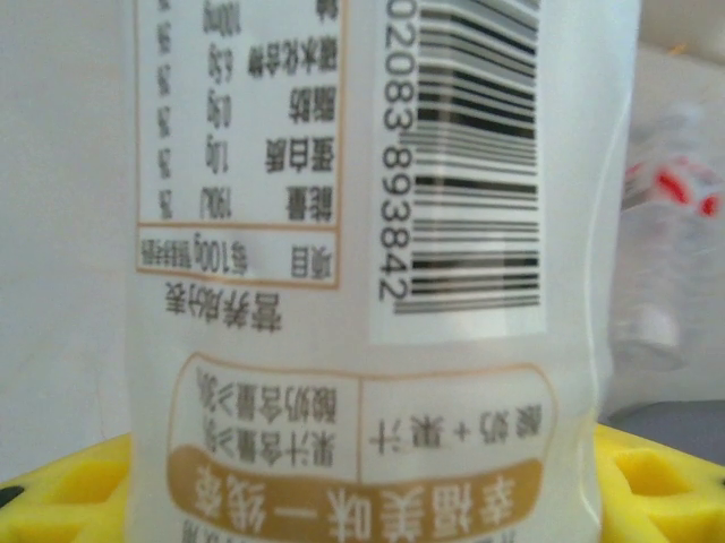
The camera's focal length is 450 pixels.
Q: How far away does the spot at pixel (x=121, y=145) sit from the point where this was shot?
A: 31 cm
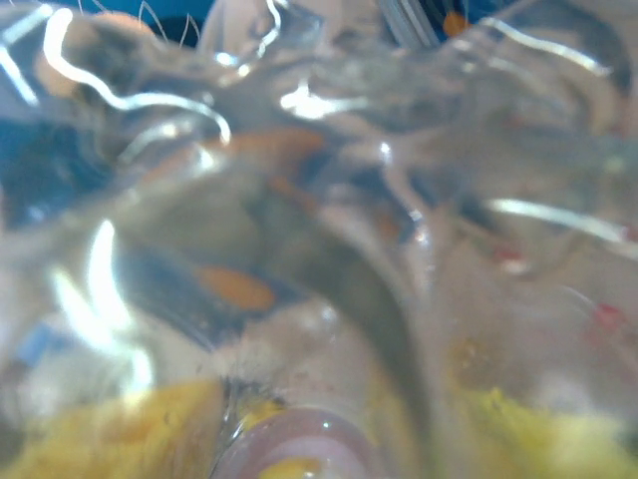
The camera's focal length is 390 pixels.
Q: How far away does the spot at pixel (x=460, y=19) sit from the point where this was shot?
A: 61 cm
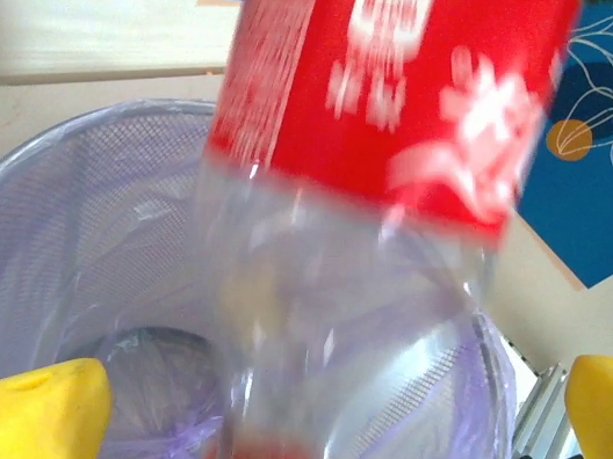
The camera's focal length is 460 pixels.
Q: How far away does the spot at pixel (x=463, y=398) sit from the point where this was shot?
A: 25 cm
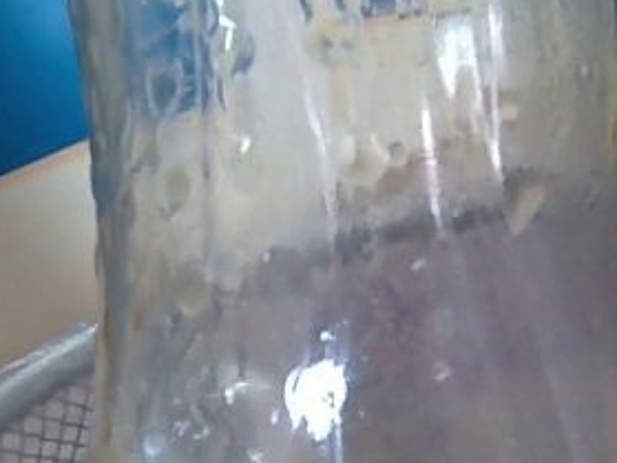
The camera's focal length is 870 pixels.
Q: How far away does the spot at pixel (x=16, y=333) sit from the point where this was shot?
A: 58 cm
